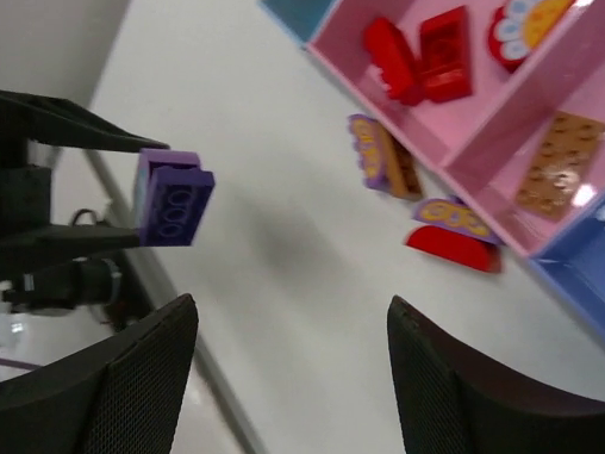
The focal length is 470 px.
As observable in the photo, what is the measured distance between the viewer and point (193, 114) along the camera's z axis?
576 mm

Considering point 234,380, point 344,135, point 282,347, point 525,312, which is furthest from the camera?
point 234,380

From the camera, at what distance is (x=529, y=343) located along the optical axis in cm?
30.5

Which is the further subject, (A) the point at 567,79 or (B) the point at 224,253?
(B) the point at 224,253

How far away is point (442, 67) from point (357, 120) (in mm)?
74

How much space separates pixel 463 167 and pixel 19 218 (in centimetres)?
27.6

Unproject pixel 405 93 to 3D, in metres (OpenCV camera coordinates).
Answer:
(0.076, -0.098, 0.349)

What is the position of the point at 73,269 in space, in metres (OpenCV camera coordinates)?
(-0.290, 0.055, 0.589)

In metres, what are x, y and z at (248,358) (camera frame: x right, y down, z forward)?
(-0.057, 0.138, 0.484)

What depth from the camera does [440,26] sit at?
0.337m

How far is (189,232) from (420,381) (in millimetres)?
214

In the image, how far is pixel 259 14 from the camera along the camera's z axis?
509 mm

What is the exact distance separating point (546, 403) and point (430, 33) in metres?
0.329

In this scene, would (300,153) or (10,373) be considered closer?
(300,153)

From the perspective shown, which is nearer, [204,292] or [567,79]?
[567,79]

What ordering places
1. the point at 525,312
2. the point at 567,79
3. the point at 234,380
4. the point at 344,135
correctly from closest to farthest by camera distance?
the point at 567,79 → the point at 525,312 → the point at 344,135 → the point at 234,380

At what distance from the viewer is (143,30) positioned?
66.8 centimetres

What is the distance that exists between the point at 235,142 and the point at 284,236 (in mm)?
131

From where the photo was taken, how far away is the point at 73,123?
0.264 meters

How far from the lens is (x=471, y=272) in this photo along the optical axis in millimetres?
335

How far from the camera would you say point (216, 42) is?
0.555 metres

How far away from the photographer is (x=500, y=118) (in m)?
0.272

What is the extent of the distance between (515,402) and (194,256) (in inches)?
20.28
